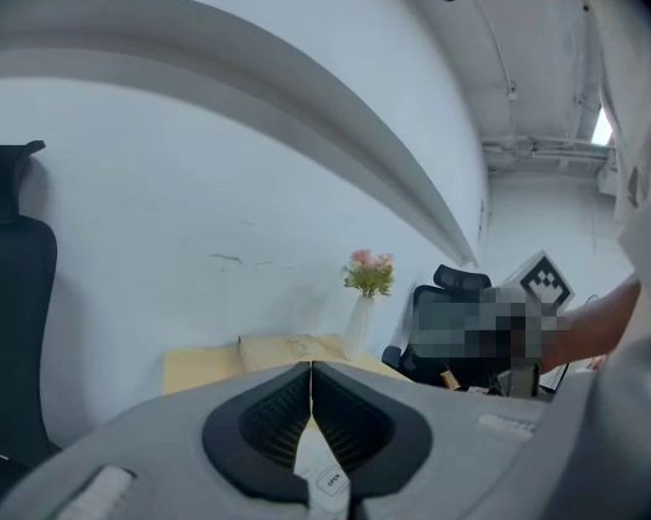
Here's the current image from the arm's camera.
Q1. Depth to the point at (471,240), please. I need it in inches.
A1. 65.4 inches

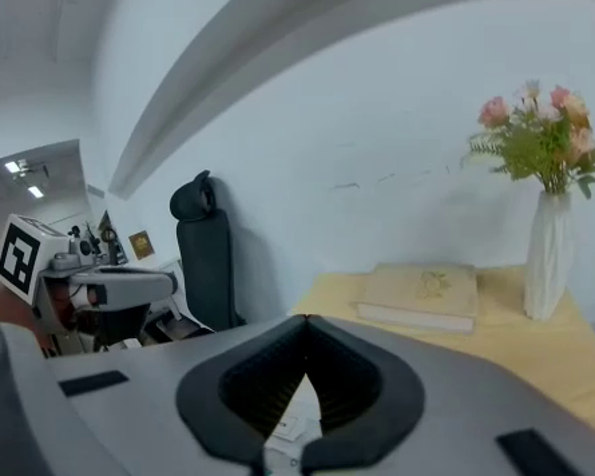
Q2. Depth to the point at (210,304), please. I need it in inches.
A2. 30.1 inches

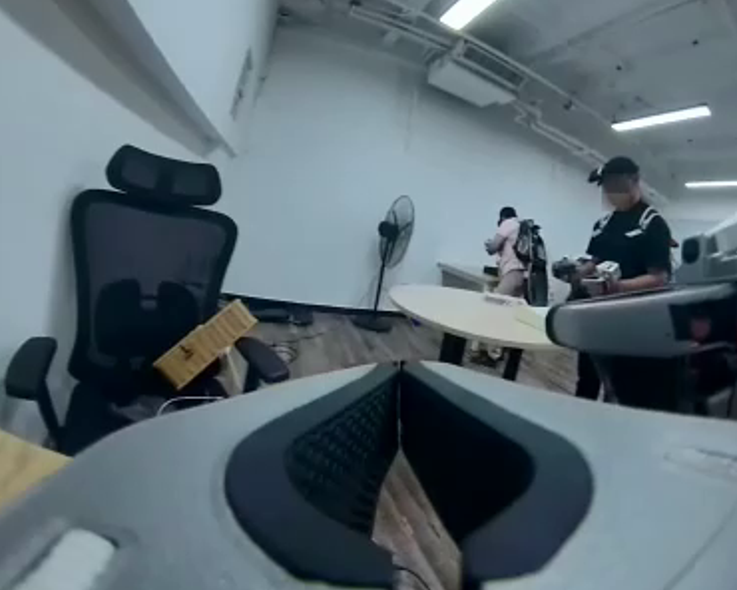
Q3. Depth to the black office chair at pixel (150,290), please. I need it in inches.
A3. 34.7 inches

